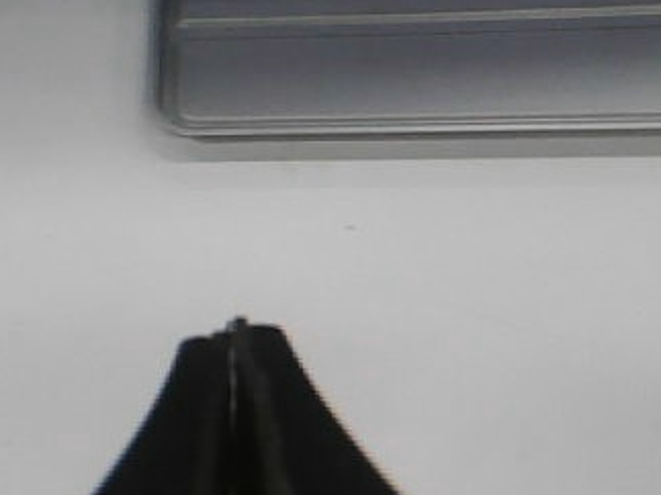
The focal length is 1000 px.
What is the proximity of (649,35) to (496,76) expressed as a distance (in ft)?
0.182

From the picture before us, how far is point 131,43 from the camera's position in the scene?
36.4 cm

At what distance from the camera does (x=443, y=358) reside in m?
0.315

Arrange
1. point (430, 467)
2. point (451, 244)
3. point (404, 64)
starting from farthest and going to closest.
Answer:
point (404, 64), point (451, 244), point (430, 467)

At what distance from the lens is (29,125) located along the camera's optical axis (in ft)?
1.154

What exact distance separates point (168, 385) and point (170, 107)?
0.263 metres

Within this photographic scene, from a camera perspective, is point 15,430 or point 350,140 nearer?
point 15,430

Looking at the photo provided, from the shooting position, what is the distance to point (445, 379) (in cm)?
31.2

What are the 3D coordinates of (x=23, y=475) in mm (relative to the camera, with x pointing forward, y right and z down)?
(304, -92, 68)

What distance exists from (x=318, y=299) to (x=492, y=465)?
0.070 meters

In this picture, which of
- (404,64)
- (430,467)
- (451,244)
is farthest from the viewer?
(404,64)

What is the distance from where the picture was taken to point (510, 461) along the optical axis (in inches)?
11.93

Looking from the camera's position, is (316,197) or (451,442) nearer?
(451,442)

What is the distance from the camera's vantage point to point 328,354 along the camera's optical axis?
316mm

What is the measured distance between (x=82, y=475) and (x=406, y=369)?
102 millimetres

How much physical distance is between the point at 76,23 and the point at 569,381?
21.4cm

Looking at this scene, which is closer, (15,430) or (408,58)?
(15,430)

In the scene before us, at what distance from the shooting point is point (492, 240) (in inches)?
12.93

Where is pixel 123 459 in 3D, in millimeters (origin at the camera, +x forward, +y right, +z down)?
(88, -18, 18)

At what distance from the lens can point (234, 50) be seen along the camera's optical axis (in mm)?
360

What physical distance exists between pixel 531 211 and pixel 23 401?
0.564 feet

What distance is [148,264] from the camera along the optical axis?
0.330 metres

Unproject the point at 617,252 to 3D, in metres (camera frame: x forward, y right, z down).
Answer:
(0.326, 0.088, 0.001)
